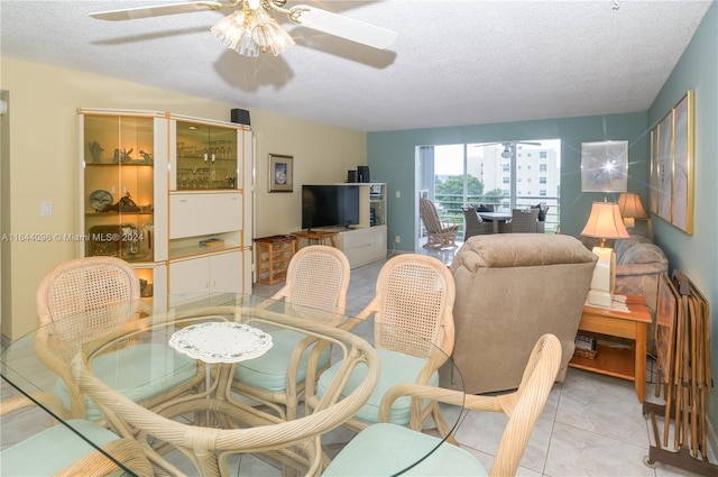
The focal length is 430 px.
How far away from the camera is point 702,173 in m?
2.50

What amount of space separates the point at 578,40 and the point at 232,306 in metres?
2.88

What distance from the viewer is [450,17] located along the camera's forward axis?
257 centimetres

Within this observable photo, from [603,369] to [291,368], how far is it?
2.09m

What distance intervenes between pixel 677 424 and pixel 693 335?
1.46 feet

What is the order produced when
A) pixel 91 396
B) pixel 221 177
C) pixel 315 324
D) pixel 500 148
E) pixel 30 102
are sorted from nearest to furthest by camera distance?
pixel 91 396
pixel 315 324
pixel 30 102
pixel 221 177
pixel 500 148

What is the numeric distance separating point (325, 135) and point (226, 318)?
208 inches

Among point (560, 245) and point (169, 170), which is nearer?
point (560, 245)

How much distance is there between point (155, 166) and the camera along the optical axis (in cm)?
394

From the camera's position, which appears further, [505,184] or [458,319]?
[505,184]

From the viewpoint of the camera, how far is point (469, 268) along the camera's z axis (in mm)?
2287

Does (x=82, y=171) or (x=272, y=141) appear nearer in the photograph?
(x=82, y=171)

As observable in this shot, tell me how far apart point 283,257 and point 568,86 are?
3977mm

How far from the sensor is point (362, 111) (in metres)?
5.76

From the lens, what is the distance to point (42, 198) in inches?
145

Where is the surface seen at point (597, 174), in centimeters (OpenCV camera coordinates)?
(346, -93, 625)

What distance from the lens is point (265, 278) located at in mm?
5832

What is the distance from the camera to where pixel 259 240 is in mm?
5738

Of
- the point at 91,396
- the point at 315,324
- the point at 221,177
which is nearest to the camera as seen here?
the point at 91,396

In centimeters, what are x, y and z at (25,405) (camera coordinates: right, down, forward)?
(-113, 57, 146)

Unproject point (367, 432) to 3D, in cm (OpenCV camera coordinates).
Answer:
(3, 65, 143)

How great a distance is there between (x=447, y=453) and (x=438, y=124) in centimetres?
618

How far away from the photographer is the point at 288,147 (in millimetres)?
6336
